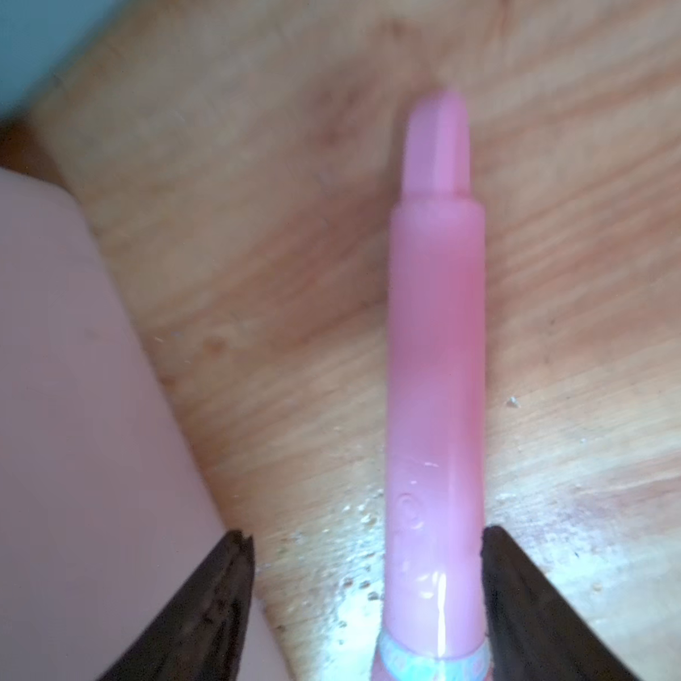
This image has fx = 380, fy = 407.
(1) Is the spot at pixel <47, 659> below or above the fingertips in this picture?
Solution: The spot at pixel <47, 659> appears below the fingertips in the picture.
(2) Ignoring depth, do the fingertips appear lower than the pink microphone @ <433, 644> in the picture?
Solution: No.
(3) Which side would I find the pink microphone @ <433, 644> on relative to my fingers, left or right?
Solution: Going by the photo, right.
